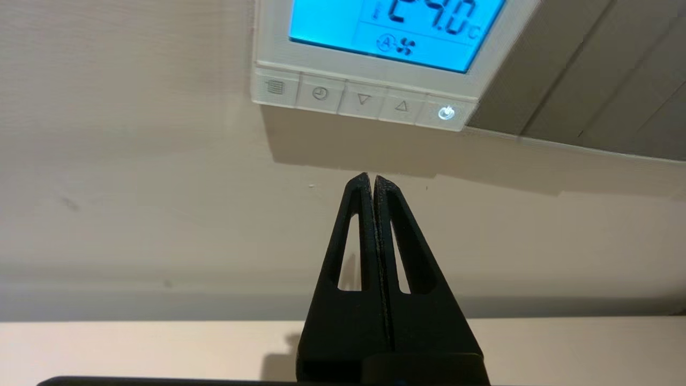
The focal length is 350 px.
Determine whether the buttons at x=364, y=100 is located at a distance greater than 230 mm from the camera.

no

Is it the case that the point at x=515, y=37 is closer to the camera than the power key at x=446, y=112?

yes

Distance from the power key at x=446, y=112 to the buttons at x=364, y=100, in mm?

Approximately 35 mm.

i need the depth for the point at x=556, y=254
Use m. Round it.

It's about 0.28 m away.

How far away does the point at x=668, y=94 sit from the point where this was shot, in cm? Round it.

The point at x=668, y=94 sits about 15 cm away.

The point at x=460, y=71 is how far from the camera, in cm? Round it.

Maybe 13 cm.

